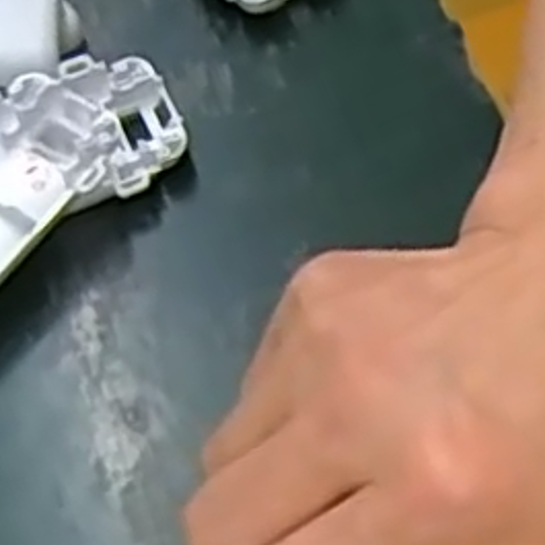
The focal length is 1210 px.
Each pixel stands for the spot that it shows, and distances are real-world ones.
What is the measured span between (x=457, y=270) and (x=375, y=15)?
0.187m

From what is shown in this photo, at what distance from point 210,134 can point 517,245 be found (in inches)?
6.20

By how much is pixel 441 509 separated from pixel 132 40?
0.250m

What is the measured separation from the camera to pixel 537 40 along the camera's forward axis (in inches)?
11.95

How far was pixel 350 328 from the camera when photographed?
24.3 cm

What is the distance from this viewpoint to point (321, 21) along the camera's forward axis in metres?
0.423

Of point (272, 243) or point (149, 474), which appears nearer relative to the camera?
point (149, 474)

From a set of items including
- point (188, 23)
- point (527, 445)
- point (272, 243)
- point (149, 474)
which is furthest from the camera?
point (188, 23)

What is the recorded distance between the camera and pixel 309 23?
0.422 m

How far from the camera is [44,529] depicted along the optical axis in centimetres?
32.4

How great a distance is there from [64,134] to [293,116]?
76 mm

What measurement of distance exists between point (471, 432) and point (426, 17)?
232 mm

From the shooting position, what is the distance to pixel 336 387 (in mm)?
234

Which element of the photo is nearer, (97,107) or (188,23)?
(97,107)

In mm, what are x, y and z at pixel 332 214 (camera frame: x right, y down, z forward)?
(19, -18, 378)

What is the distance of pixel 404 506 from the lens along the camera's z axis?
0.737 feet

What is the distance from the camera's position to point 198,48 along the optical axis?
1.376ft

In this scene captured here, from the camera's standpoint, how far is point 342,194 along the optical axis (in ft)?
1.251

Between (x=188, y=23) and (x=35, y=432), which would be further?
(x=188, y=23)

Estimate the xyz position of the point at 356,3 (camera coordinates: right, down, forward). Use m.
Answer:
(0.030, -0.096, 0.426)

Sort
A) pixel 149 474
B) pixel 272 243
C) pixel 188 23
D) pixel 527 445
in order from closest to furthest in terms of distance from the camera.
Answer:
1. pixel 527 445
2. pixel 149 474
3. pixel 272 243
4. pixel 188 23

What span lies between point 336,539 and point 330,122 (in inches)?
7.64

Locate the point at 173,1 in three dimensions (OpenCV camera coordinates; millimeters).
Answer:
(-36, -99, 433)
